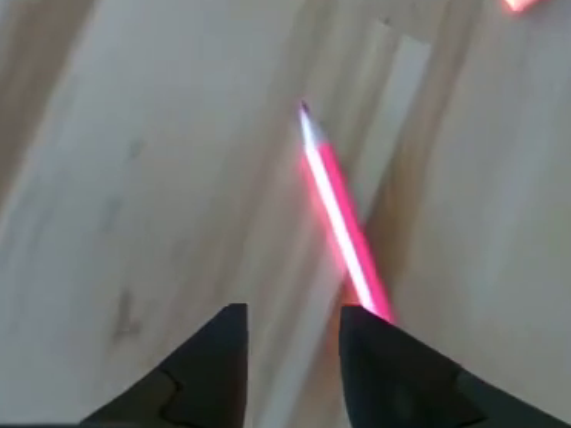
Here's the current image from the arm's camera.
### Who's closer to the camera, the pink pencil at (342,227) or the spot at pixel (410,348)?
The spot at pixel (410,348).

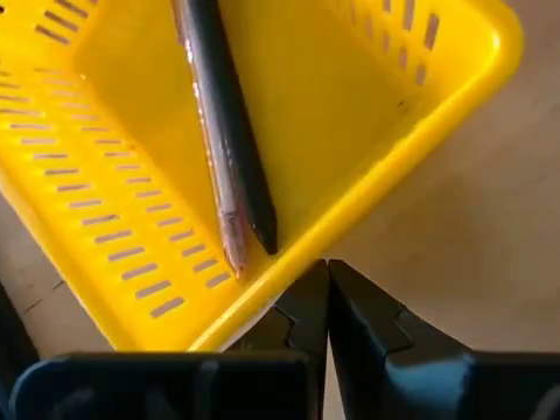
### Who's closer to the camera, the spot at pixel (415,189) or the spot at pixel (281,196)?
The spot at pixel (415,189).

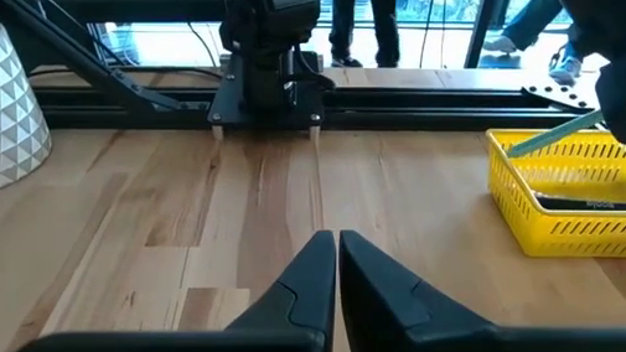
### Who's closer to the camera, the spot at pixel (283,47) or the yellow bin at (562,138)?
The yellow bin at (562,138).

